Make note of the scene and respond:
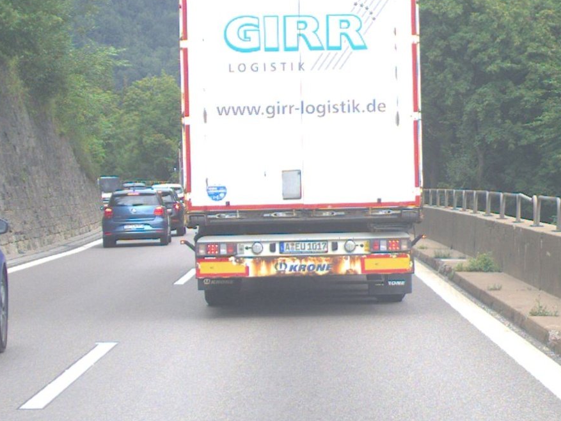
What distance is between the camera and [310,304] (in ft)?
85.4

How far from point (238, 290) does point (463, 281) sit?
6240 millimetres

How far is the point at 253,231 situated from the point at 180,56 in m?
2.21

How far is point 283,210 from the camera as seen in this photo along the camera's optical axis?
2259 cm

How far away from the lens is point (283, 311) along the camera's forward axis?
24892 millimetres

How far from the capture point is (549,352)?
1846 centimetres

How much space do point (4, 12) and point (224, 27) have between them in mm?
27976

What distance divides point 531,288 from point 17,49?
32161 mm

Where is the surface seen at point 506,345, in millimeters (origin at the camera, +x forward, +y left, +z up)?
(19292, -1996, -1187)

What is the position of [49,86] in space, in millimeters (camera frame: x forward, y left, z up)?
(61757, 6484, 3473)

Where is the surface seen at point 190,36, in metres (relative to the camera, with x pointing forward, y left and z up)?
(22.24, 0.91, 1.75)

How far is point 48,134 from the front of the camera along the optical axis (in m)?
60.0

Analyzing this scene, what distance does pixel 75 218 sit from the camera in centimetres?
6117

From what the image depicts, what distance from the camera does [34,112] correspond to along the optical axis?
5776 cm

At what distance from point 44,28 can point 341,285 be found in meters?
27.6

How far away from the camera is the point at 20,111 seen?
178 feet

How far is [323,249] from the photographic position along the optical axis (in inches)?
909

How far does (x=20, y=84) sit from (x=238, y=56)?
3236 centimetres
